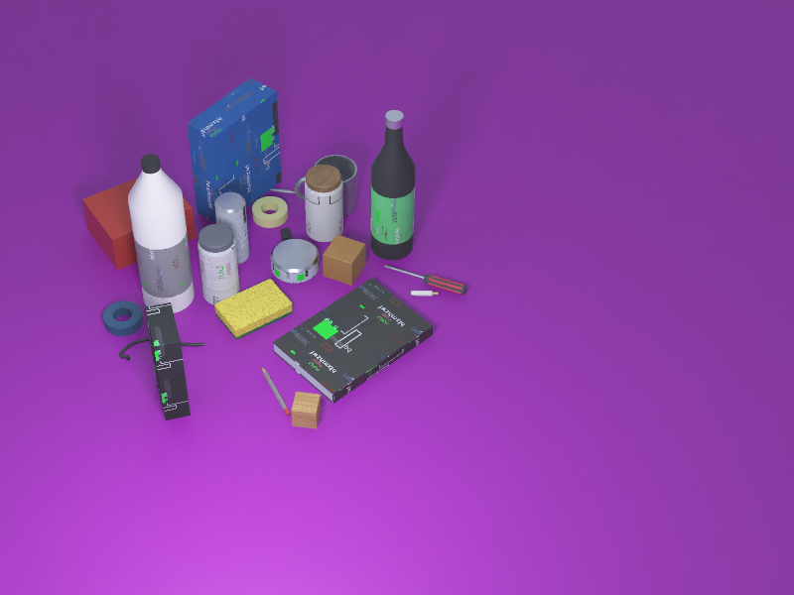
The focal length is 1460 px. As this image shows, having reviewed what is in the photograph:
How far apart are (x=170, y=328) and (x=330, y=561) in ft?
1.422

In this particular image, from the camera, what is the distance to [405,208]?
2538 millimetres

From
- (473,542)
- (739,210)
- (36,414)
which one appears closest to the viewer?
(473,542)

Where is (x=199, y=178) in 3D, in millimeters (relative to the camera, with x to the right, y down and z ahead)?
(-352, -214, 2618)

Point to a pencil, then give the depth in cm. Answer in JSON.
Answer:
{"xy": [276, 392], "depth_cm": 239.3}

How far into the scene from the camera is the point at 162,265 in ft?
7.986

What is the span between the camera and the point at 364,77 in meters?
2.982

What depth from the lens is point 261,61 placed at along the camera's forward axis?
9.885 ft

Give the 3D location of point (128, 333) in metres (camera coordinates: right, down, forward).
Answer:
(-0.455, 0.061, 2.481)

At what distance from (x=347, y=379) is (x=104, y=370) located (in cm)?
40.6

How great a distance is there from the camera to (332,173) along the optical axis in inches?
101.31

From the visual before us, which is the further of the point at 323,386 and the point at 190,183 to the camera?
the point at 190,183

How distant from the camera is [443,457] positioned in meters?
2.316

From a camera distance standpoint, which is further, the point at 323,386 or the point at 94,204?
the point at 94,204

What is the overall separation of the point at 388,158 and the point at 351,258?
19.3cm

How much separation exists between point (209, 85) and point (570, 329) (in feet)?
3.090

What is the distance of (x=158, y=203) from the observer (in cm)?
234.7

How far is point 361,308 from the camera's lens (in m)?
2.503
